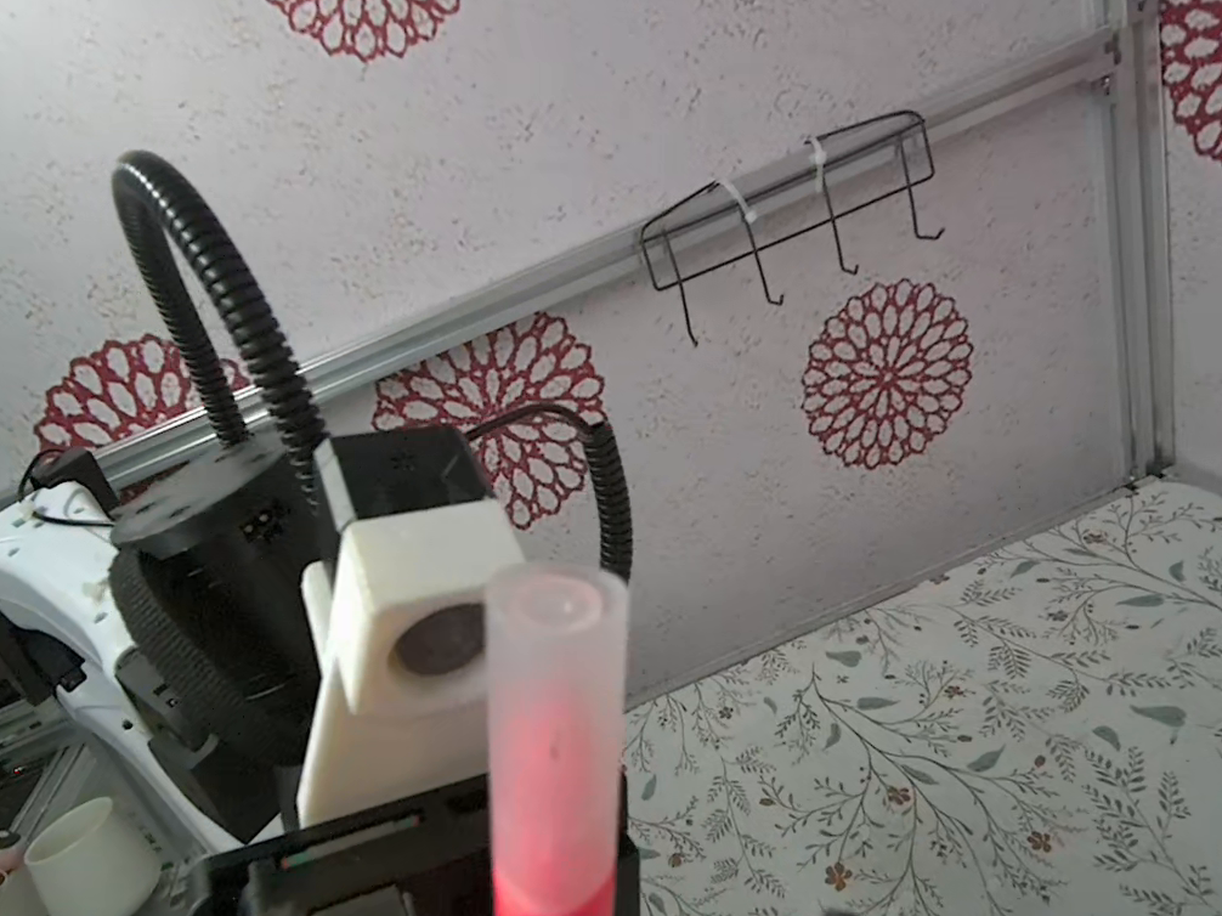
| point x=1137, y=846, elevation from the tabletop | 0.0 cm. |
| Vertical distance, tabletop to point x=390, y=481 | 43.7 cm. |
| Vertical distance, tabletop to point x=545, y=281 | 36.4 cm. |
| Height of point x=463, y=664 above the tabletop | 40.6 cm. |
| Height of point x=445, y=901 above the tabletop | 35.9 cm. |
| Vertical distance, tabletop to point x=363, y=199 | 46.6 cm. |
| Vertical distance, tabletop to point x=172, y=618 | 40.6 cm. |
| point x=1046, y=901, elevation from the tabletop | 0.0 cm. |
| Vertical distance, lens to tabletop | 48.5 cm. |
